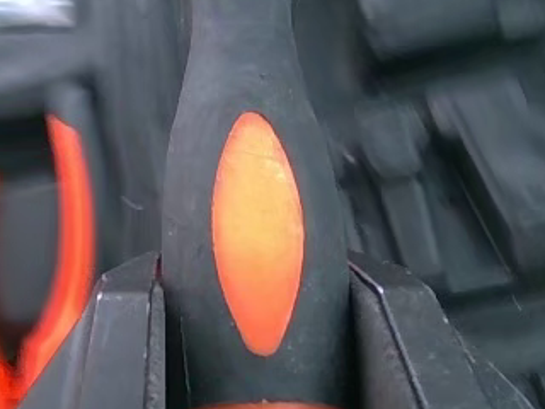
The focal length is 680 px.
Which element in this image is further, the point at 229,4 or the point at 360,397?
the point at 229,4

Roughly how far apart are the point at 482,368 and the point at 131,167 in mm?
124

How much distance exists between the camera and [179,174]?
8.6 cm

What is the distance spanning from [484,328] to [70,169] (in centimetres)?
10.9

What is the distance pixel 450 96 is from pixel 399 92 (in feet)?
0.05

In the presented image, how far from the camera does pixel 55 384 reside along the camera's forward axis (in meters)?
0.06

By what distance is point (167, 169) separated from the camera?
9.0 cm

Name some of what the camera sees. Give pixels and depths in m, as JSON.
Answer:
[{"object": "orange-and-black screwdriver", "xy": [254, 179], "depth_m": 0.082}]

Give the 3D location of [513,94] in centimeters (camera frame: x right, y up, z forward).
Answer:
(6.1, 2.8, 18.1)

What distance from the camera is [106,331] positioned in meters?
0.07

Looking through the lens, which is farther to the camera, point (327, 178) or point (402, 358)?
point (327, 178)

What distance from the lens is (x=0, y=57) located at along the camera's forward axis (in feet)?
0.70

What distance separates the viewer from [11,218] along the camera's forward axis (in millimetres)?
181

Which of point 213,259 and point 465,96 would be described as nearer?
point 213,259

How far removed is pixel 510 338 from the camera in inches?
6.03

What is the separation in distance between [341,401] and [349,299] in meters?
0.01

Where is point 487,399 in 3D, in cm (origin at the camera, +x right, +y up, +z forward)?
(2.0, -1.8, 6.5)

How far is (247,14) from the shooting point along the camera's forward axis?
9.9cm
